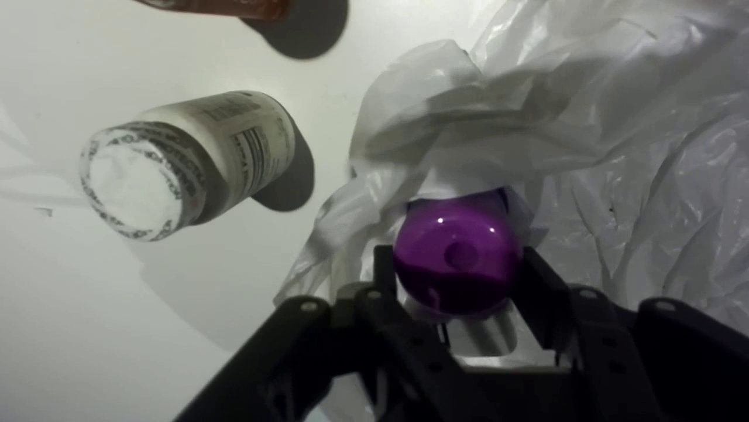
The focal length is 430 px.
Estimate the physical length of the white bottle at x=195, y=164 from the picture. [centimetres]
9.1 cm
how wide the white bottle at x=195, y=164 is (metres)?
0.044 m
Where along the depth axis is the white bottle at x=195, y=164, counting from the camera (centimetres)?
14.4 cm
